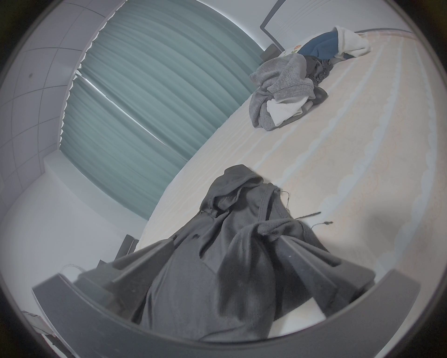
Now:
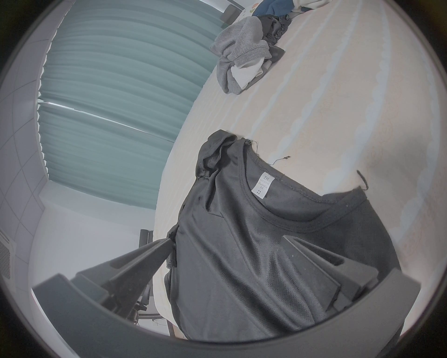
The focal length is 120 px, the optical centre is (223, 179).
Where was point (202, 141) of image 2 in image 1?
[217, 172]
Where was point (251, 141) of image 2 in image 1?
[281, 190]
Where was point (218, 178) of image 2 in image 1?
[226, 224]
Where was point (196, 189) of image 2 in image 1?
[196, 224]
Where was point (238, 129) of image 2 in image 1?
[265, 169]
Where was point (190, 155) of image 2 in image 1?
[200, 181]
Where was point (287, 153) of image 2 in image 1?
[330, 218]
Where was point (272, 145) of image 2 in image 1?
[310, 203]
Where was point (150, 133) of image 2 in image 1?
[167, 146]
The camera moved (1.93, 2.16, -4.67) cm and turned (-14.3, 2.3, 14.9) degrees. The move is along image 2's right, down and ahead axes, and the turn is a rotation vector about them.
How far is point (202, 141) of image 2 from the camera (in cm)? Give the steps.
In image 1: (217, 172)
Lens distortion: small
Without the rotation = (217, 172) rotated by (14.3, -2.3, -14.9) degrees = (206, 144)
Disparity in x = 206 - 202 = 4 px, too small to triangulate
Estimated depth ≈ 41.6 cm
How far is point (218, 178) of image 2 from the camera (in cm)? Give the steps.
In image 1: (226, 224)
Lens distortion: small
Without the rotation = (226, 224) rotated by (14.3, -2.3, -14.9) degrees = (228, 191)
Disparity in y = 191 - 178 = 13 px
Pixels from centre = 191 - 179 = 12 px
Depth = (focal length · move down - pixels from centre · move ahead) / disparity = (120 · 2.16 - 12 · (-4.67)) / 13 = (259.2 - (-56.04)) / 13 = 315.24 / 13 = 24.2 cm
